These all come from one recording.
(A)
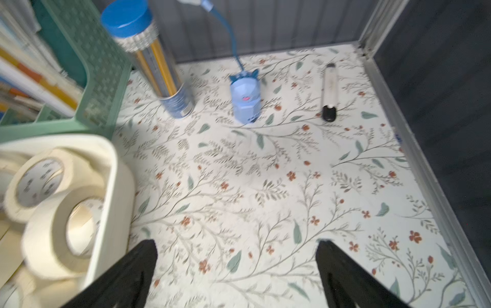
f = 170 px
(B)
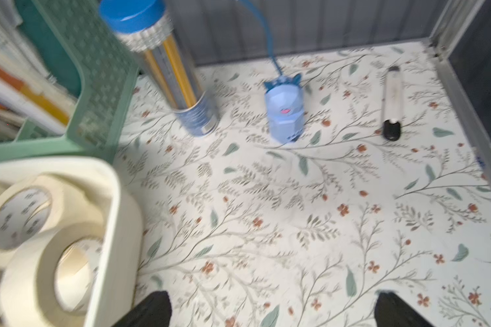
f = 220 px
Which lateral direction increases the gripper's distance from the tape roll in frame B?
right
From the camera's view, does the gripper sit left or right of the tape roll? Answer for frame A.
right
